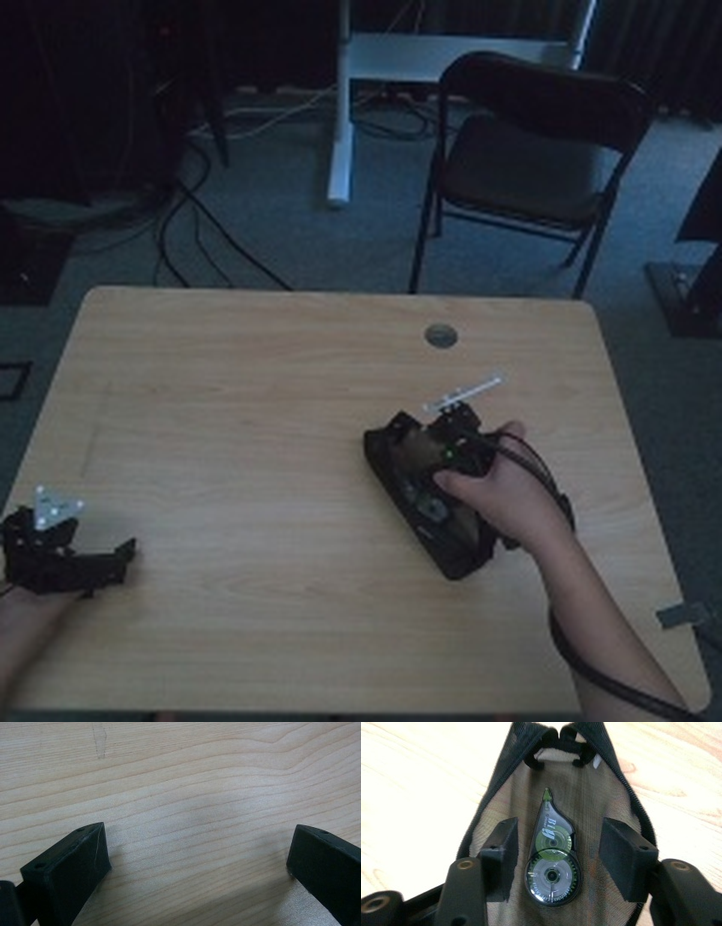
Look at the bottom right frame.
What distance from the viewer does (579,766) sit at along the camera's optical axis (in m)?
0.18

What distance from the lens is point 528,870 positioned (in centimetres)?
14.1

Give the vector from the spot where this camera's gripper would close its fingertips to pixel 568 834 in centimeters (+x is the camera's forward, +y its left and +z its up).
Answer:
(4.4, -1.4, -0.3)

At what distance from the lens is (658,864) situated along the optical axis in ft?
0.23

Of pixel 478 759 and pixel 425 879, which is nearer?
pixel 425 879

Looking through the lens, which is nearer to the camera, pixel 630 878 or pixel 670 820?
pixel 630 878

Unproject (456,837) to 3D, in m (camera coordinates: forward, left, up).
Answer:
(0.180, 0.083, -0.013)

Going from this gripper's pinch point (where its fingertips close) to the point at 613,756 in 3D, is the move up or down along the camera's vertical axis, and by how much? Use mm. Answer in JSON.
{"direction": "up", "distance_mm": 44}

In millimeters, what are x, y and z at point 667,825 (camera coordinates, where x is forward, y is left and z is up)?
(168, -116, -1)

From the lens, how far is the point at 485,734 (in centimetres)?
20.1

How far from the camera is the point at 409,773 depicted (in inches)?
7.82

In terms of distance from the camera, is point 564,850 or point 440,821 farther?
point 440,821

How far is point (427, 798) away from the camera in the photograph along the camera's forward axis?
19.1cm

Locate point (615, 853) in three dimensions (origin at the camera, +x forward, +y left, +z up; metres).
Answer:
(0.086, -0.035, -0.014)

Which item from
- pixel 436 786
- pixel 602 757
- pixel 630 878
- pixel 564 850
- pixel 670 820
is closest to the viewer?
pixel 630 878

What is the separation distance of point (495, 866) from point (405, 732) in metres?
0.23

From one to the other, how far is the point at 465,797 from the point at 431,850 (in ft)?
0.20

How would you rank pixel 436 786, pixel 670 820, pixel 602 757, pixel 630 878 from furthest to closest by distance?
1. pixel 436 786
2. pixel 670 820
3. pixel 602 757
4. pixel 630 878

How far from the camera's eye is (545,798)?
0.553ft

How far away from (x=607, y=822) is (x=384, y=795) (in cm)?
22.7

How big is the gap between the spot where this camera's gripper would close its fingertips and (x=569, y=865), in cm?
4.0

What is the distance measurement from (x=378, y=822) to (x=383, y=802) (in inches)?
0.83

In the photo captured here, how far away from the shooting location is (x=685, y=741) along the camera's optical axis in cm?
18.3

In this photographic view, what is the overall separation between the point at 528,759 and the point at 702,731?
0.574ft

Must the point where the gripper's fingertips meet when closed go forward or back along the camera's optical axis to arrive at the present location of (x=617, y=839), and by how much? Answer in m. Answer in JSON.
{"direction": "back", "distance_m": 0.029}

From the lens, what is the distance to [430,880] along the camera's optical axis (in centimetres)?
17.4

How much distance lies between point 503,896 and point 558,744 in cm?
13.2
